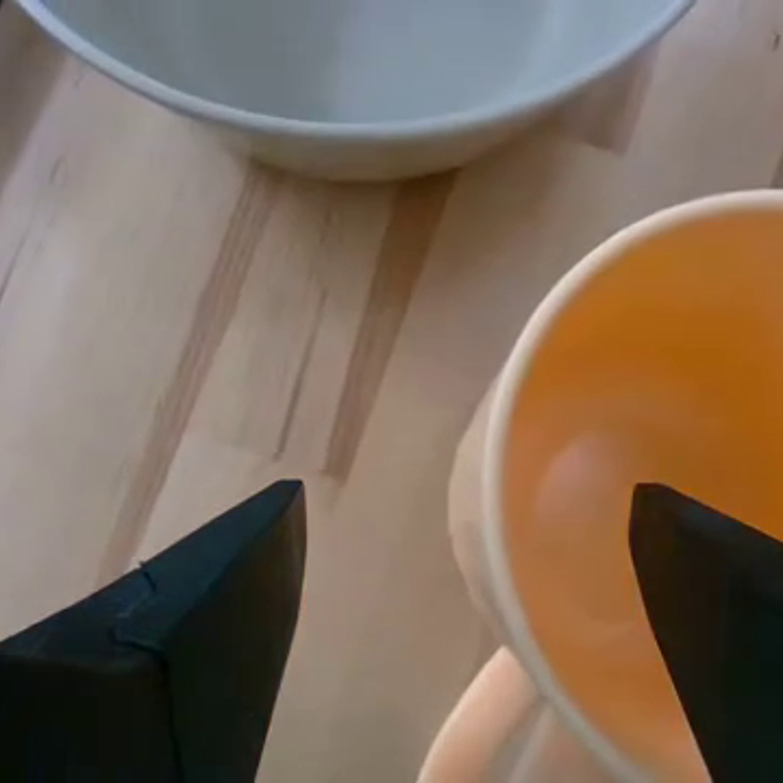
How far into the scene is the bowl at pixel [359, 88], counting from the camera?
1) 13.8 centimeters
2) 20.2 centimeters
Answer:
2)
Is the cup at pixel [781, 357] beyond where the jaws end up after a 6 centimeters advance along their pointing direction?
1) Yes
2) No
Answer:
2)
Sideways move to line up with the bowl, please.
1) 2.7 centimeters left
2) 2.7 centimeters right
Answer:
1)
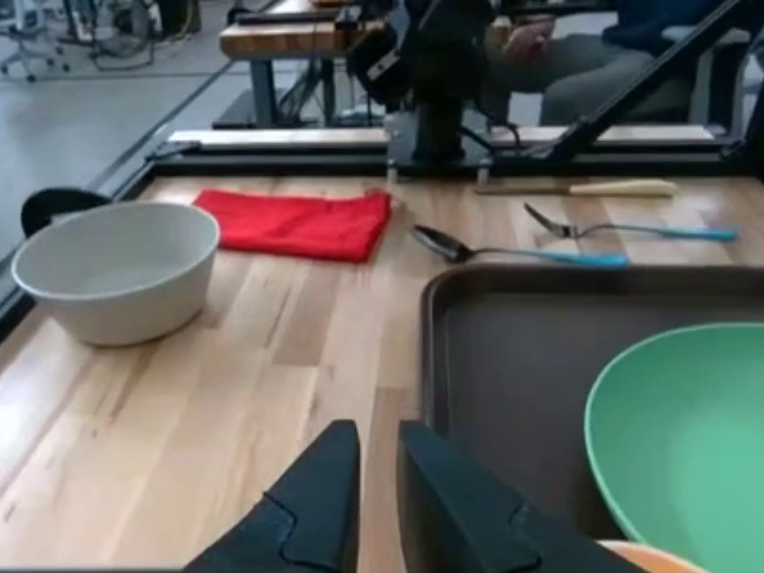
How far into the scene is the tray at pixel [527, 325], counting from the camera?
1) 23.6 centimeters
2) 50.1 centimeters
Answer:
2)
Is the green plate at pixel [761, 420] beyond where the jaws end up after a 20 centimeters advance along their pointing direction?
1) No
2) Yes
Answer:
2)
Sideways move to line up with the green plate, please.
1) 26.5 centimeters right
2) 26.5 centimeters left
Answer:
1)
